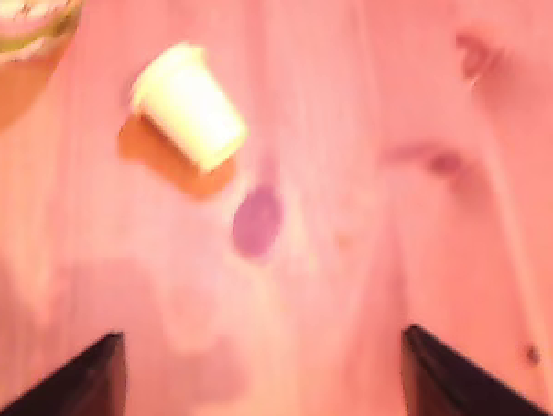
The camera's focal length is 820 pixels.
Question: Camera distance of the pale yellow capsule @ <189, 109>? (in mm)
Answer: About 321mm.

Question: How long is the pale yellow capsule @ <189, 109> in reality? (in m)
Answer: About 0.048m.

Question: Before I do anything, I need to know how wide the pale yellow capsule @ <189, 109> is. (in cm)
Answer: About 3.0cm.

